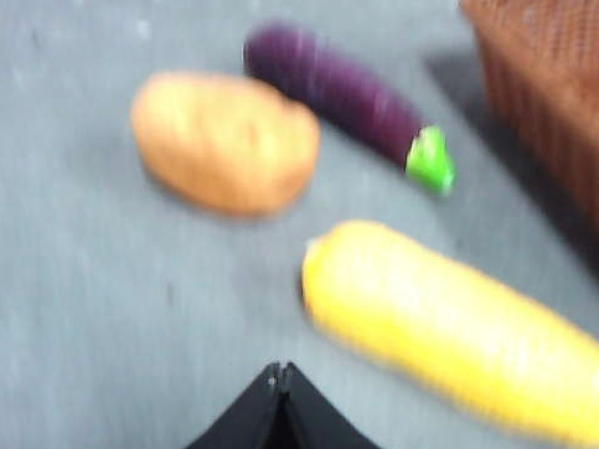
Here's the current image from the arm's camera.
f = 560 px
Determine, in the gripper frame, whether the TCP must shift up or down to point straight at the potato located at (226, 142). up
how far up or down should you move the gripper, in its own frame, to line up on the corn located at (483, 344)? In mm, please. down: 27
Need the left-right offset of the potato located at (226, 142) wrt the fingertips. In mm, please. left: 25
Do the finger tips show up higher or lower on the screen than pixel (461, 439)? higher
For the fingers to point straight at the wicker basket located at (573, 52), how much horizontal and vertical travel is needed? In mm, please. right: 211, up: 74
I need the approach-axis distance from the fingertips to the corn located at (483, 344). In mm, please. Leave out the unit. 68
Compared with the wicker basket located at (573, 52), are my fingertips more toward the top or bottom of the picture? bottom
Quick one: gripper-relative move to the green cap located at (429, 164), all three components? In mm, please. right: 82, up: 16, forward: 199
